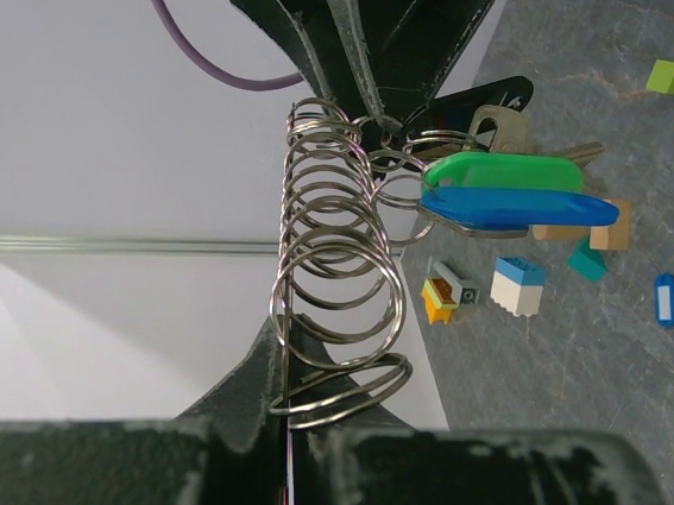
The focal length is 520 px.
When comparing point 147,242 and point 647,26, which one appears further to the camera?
point 147,242

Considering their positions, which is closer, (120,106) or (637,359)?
(637,359)

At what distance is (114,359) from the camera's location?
2.950ft

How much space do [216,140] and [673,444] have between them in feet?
2.504

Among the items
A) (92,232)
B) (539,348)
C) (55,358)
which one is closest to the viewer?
(539,348)

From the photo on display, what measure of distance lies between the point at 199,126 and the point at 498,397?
0.647m

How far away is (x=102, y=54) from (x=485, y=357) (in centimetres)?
73.8

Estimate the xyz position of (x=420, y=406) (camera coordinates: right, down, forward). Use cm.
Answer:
(14.9, 28.1, 94.4)

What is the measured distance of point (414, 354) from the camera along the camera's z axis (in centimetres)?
101.4

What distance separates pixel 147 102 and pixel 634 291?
0.731 m

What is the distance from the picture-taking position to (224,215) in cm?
103.9

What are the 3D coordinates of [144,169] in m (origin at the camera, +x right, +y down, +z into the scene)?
(-0.357, -0.154, 0.925)

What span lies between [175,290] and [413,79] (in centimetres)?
89.7

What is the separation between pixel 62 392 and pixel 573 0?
3.097 feet

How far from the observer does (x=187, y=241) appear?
1076 millimetres

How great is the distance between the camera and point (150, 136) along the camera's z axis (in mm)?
875

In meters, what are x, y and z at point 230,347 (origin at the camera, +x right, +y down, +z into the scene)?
(-0.204, 0.180, 0.959)

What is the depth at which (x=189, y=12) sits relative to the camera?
73.4 cm

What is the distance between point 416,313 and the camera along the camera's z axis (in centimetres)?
105.5

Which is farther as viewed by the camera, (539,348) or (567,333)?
(539,348)

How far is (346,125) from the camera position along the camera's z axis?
7.34 inches

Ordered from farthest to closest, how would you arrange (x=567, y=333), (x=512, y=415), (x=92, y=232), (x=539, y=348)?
1. (x=92, y=232)
2. (x=512, y=415)
3. (x=539, y=348)
4. (x=567, y=333)

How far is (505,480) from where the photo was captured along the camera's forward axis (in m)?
0.032
